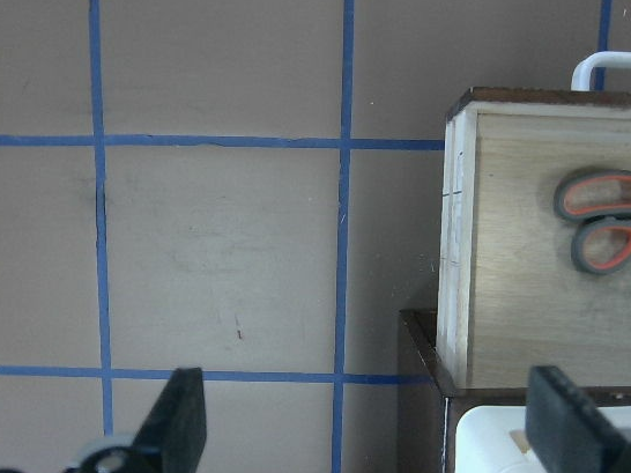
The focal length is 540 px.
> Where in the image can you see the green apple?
I can't see the green apple here.
> Give the pixel coordinates of a dark cabinet.
<422, 429>
